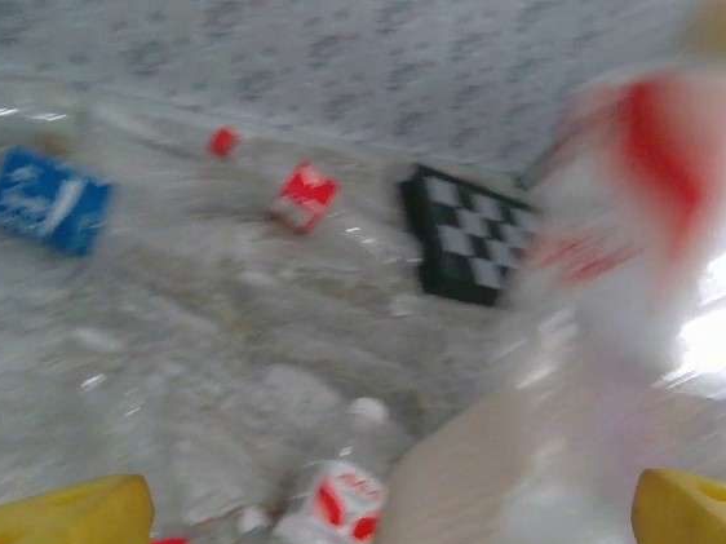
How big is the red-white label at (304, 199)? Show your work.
Real span ≈ 6.1 cm
Edge pixels: (288, 224), (322, 173)
Apparent span = sqrt((322 - 288)^2 + (224 - 173)^2) = 61 px
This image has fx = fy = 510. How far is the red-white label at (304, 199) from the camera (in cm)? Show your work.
Depth = focal length * real span / apparent span = 510 * 6.1 / 61 = 51.0 cm
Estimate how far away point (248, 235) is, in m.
0.507
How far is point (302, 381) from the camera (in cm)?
45.8
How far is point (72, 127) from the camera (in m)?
0.459
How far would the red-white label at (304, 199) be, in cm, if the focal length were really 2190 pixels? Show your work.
Depth = focal length * real span / apparent span = 2190 * 6.1 / 61 = 219.0 cm
